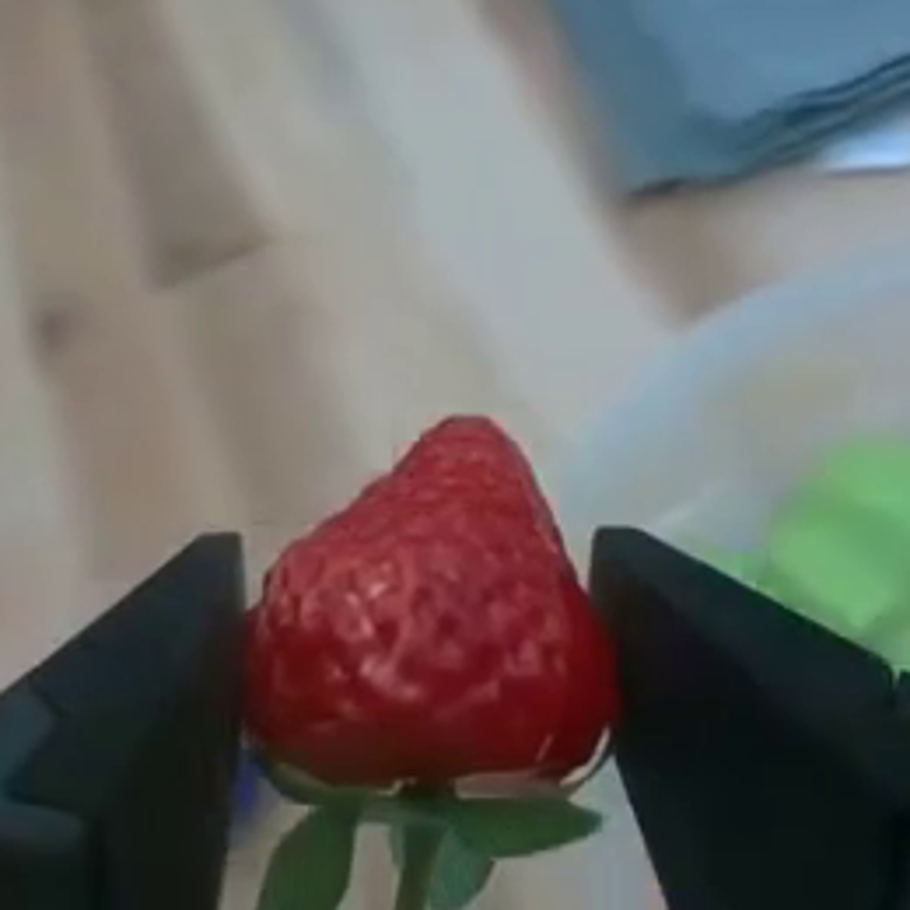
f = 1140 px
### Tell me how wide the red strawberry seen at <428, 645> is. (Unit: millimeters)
I'd estimate 27 millimeters.

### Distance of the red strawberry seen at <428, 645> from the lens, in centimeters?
The camera is 8.7 centimeters from the red strawberry seen at <428, 645>.

